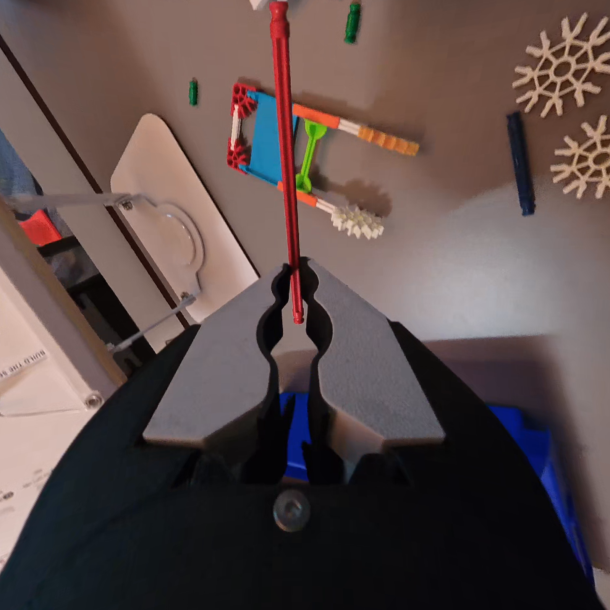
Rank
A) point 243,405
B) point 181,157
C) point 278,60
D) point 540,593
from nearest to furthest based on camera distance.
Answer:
1. point 540,593
2. point 243,405
3. point 278,60
4. point 181,157

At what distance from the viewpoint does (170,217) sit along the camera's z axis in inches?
13.46

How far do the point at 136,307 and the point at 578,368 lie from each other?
58.2cm

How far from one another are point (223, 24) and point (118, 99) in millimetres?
164

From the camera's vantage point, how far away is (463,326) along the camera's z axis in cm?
23.9

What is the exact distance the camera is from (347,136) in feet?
0.701

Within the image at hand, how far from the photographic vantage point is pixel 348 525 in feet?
0.160

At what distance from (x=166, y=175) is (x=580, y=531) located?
20.05 inches

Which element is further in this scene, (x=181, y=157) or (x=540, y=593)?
(x=181, y=157)

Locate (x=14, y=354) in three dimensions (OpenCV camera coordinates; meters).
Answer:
(-0.226, 0.038, 0.232)

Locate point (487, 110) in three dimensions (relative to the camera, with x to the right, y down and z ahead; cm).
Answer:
(9.9, -10.7, 17.0)

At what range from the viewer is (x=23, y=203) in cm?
24.3

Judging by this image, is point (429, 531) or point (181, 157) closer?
point (429, 531)

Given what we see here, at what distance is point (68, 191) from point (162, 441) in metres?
0.560

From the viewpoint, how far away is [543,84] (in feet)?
0.503

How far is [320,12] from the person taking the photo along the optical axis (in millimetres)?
184

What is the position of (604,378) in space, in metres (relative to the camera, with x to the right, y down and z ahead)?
(0.192, 0.046, 0.207)

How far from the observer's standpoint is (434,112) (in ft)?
0.596

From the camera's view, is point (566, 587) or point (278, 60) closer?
point (566, 587)

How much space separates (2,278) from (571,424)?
0.414 m

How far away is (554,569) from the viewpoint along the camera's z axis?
0.160 ft

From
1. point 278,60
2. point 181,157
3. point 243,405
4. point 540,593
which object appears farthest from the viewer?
point 181,157

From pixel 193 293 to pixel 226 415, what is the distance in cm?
35.8
